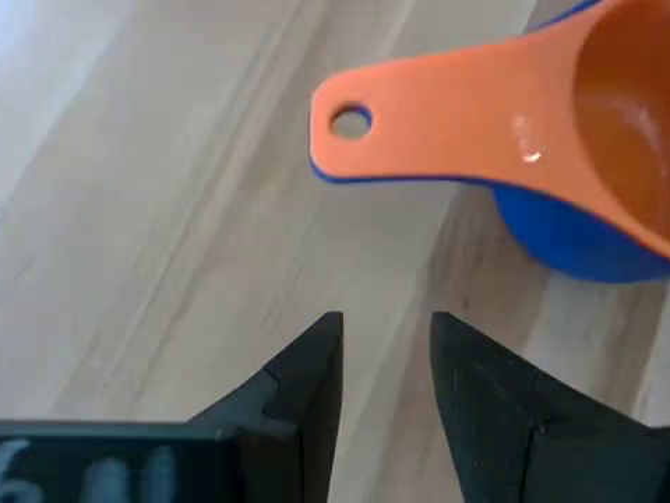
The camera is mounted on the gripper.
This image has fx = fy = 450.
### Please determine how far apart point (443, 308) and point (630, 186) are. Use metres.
0.077

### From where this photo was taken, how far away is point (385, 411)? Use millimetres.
148

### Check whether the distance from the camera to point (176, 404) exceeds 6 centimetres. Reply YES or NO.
YES

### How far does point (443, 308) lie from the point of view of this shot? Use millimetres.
155

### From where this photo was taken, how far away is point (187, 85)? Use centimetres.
16.2

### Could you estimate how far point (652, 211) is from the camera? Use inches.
5.8

